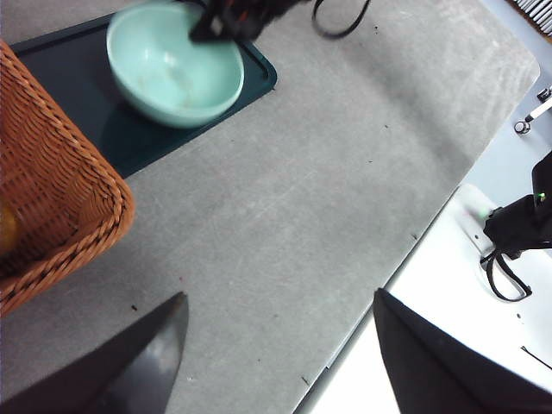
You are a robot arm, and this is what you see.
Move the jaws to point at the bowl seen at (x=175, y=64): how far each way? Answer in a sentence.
You'd go 11cm left and 7cm up.

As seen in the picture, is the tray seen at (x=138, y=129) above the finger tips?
Yes.

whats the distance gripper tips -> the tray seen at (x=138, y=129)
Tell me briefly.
Approximately 31cm.

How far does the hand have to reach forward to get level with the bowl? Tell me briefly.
About 33cm along the axis.

